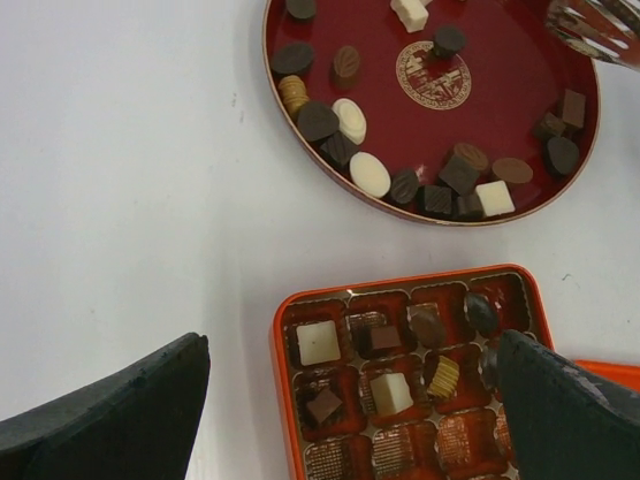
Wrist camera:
Prompt: Reading the photo right to left like a line of Arabic text, do you come to the red plate @ <513, 69> after or before the photo's centre?
Response: before

Prompt: In normalised coordinates running from -1 at the right edge to +1 at the left edge, is the red plate @ <513, 69>'s horizontal coordinate positive or negative?
Response: negative

